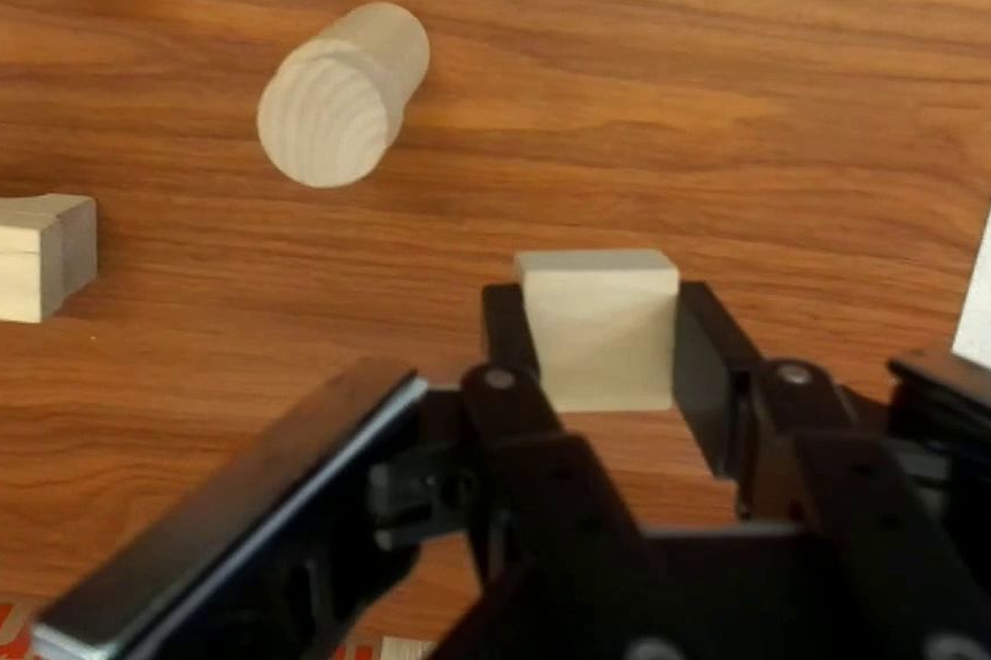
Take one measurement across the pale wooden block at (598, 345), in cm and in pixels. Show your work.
Actual span: about 3.2 cm
Edges: (597, 251), (599, 410)
Span in the image = sqrt((599 - 597)^2 + (410 - 251)^2) = 159 px
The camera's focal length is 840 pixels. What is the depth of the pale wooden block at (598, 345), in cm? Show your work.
Distance from the camera = focal length * actual span / span in the image = 840 * 3.2 / 159 = 16.9 cm
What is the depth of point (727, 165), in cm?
27.7
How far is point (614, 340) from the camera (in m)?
0.168
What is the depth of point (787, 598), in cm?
8.7
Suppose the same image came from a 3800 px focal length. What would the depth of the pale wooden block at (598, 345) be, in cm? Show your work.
Distance from the camera = focal length * actual span / span in the image = 3800 * 3.2 / 159 = 76.5 cm
